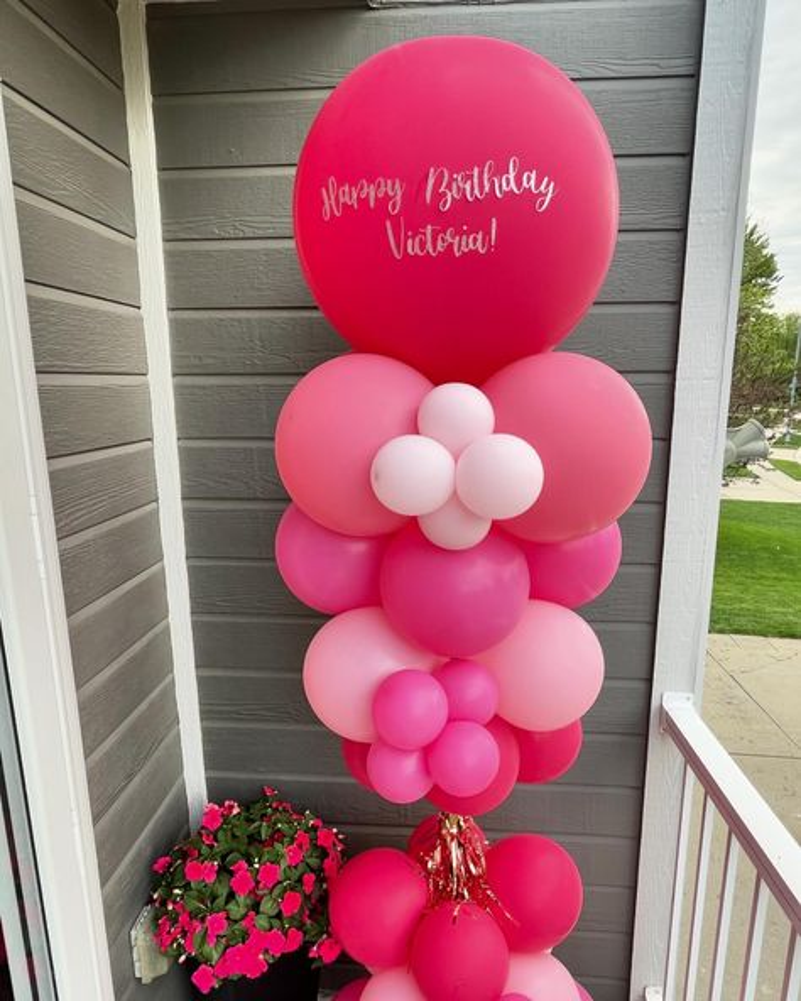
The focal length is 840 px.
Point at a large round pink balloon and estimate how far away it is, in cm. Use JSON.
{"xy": [457, 205], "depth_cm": 125.5}
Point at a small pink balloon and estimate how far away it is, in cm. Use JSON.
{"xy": [453, 592], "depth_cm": 135.5}
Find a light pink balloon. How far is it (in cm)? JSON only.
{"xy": [573, 440], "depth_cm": 130.9}
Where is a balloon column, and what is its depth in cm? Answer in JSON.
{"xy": [458, 491], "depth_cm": 129.3}
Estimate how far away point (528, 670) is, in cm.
146.7
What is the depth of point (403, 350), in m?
1.387
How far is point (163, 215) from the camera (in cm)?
185.3
